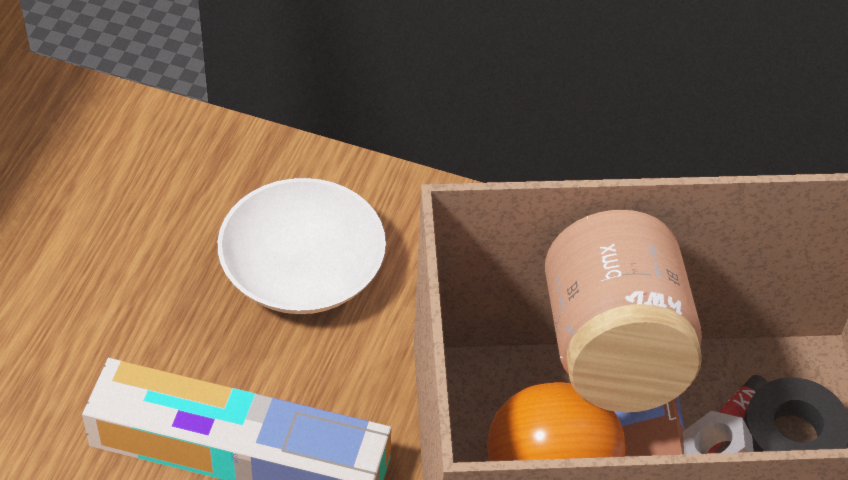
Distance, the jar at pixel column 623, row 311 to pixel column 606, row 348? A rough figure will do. They're about 24 millimeters apart.
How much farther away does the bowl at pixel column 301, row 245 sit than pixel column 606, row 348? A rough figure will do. It's 229 millimeters farther away.
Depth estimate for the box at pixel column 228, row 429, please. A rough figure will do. Looks like 1090 millimeters.
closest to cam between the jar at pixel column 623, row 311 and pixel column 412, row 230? The jar at pixel column 623, row 311 is in front.
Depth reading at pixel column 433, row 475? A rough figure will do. It's roughly 1011 millimeters from the lens.
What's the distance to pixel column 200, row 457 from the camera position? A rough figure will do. It's 1097 millimeters away.
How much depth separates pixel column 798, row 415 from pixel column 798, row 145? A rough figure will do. Pixel column 798, row 145 sits 477 millimeters further back.
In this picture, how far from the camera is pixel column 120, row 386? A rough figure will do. 1107 millimeters or so.
